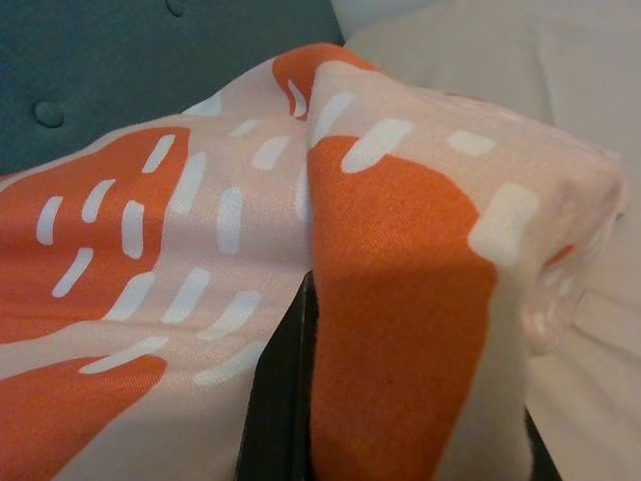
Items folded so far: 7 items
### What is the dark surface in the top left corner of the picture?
It is a dark grey-green padded surface with buttons, like a headboard or the back of a sofa.

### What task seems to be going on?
The gripper seems to be handling a piece of patterned fabric, perhaps to move or fold it.

### Distance from pixel (x=239, y=285) to pixel (x=515, y=392)? (Unit: mm) Return JSON.
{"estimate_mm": 74}

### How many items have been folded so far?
7 items

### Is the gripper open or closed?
Can't tell, fabric hides most of it

### If you stretched a string from the point at pixel (x=391, y=292) straight to pixel (x=354, y=404), how long would it be? (Unit: mm) Return JSON.
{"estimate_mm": 17}

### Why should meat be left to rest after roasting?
Resting lets the juices settle back into the meat so it stays moist when cut.

